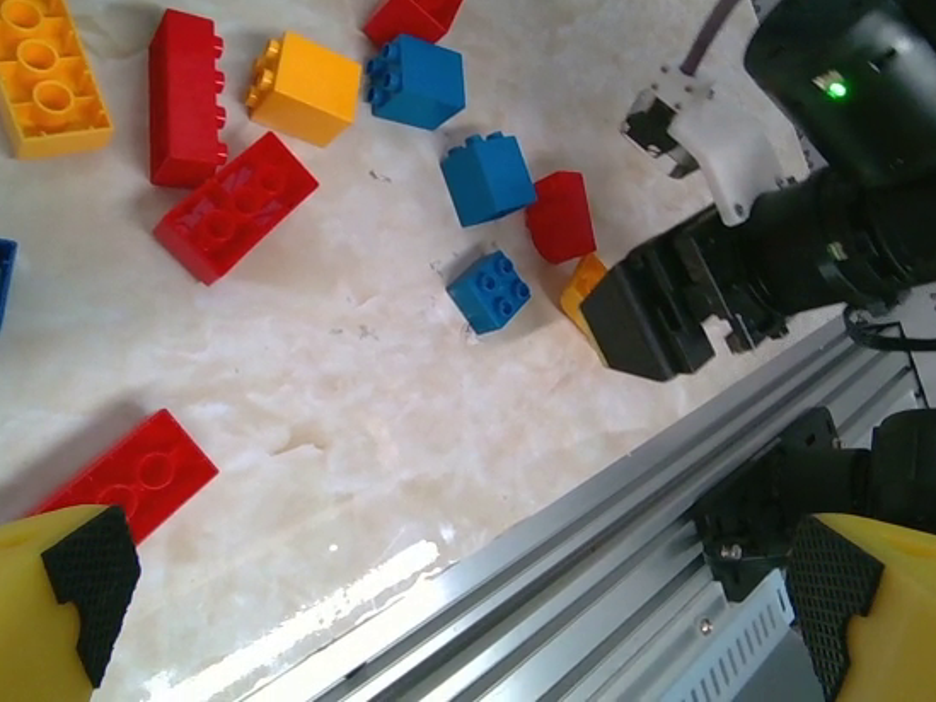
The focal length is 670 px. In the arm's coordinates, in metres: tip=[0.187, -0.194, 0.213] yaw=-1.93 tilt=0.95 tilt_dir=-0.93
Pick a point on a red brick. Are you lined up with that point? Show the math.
Red brick: pixel (128, 477)
Where the gripper would land, going straight down: (145, 515)
Gap right in the picture ≈ -0.007 m
Gap up in the picture ≈ 0.012 m
Picture right, in the arm's axes = (cos(yaw), sin(yaw)) = (cos(-1.93), sin(-1.93)) = (-0.352, -0.936)
Picture up, in the arm's axes = (-sin(yaw), cos(yaw)) = (0.936, -0.352)
Move = gap right · picture right + gap up · picture up = -0.007 · (-0.352, -0.936) + 0.012 · (0.936, -0.352) = (0.014, 0.002) m
Target = tip + move = (0.187, -0.194) + (0.014, 0.002) = (0.201, -0.192) m
Length of the move = √(0.014² + 0.002²) = 0.014 m
Lined up (within 0.02 m)? 0.014 < 0.02, so yes
